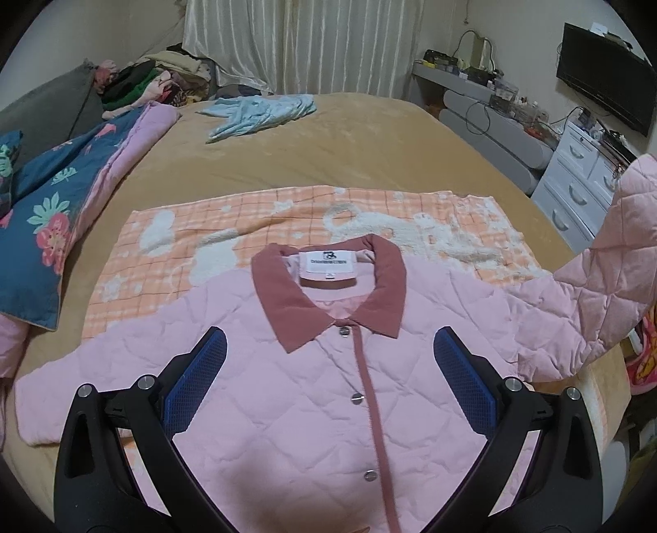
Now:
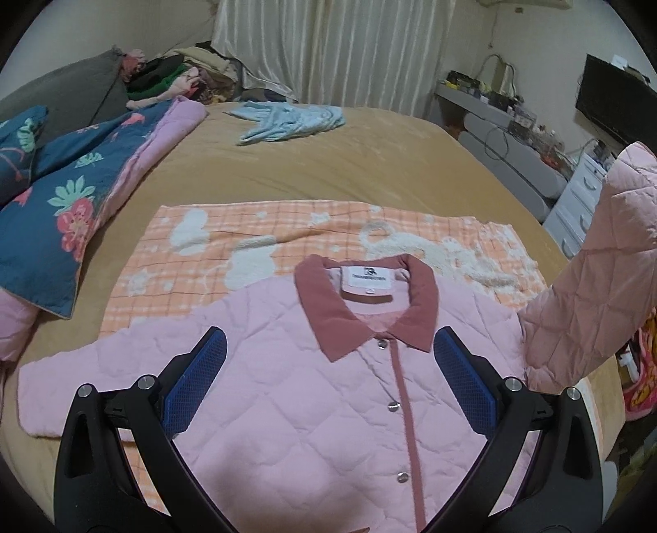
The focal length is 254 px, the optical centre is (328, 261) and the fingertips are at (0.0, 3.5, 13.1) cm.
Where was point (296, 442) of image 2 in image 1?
[254, 437]
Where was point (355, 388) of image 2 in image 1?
[314, 380]
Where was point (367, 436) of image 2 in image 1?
[328, 431]
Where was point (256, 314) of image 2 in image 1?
[214, 308]
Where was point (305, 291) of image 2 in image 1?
[261, 281]
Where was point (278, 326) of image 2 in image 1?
[235, 319]
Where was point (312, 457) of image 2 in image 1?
[271, 453]
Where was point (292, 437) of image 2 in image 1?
[250, 432]
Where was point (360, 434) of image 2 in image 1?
[321, 429]
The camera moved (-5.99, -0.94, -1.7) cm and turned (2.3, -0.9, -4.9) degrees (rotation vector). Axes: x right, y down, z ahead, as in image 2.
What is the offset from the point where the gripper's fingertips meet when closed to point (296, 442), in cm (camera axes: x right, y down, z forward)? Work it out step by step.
Same point in image 1: (254, 437)
Lens distortion: too large to triangulate
Depth by eye ~ 23.3 cm
Right of the camera ~ -3.6 cm
Down from the camera ~ 20.8 cm
Offset = (right, down, depth) - fingertips = (-3.6, 20.8, 23.3) - (0.0, 3.5, 13.1) = (-3.6, 17.3, 10.2) cm
If I closed now, would that point be between the fingertips? no
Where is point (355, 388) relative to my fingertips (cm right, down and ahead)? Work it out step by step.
Same point in image 1: (314, 380)
Lens distortion: too large to triangulate
Depth by eye ~ 29.6 cm
Right of the camera ~ 3.5 cm
Down from the camera ~ 16.4 cm
Offset = (right, down, depth) - fingertips = (3.5, 16.4, 29.6) - (0.0, 3.5, 13.1) = (3.5, 12.9, 16.5) cm
If I closed now, would that point be between the fingertips? no
